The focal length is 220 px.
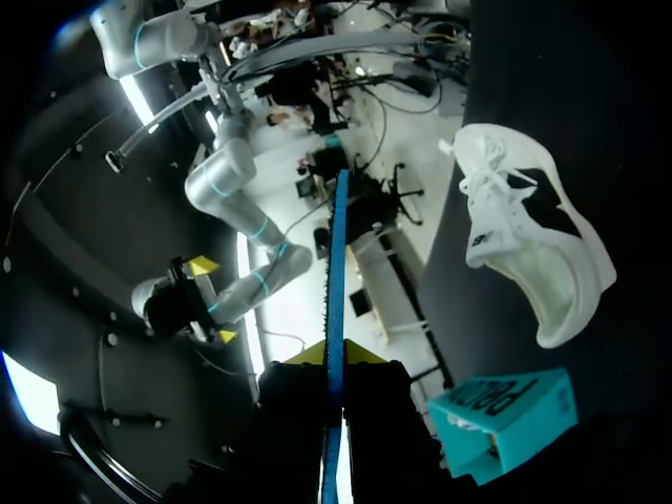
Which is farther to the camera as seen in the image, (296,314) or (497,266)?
(296,314)

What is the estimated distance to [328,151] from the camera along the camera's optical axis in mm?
4469

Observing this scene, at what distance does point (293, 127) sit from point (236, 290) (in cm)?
334.3

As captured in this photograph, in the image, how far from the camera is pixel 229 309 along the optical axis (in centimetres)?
52.0

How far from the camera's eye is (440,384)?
2425mm

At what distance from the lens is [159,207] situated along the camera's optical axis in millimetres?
2522

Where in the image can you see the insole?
(336, 285)

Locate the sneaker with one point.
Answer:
(536, 242)

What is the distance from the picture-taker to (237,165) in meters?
0.445

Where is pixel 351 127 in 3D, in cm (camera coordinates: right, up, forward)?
(22.5, 202.5, 302.7)

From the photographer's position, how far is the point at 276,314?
10.910 feet

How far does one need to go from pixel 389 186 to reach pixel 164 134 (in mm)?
3979

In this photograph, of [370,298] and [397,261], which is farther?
[397,261]

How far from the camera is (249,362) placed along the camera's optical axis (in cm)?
261.5

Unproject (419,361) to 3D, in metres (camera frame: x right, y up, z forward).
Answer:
(1.139, -1.432, 2.670)

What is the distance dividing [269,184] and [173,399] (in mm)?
4666

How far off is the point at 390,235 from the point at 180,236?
3525 mm

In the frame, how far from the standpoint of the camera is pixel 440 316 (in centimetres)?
65.5

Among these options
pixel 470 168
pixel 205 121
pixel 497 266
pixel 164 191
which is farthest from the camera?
pixel 205 121
